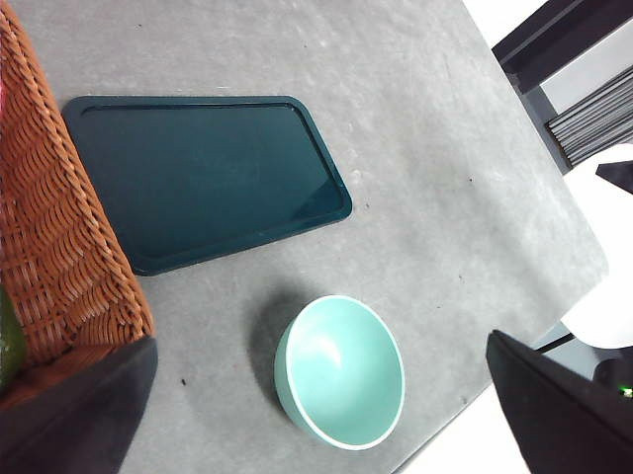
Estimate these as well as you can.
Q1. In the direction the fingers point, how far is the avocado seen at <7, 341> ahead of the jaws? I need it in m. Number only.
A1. 0.113

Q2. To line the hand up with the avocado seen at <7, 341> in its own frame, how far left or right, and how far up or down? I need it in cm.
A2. 18.0 to the left, 7.3 down

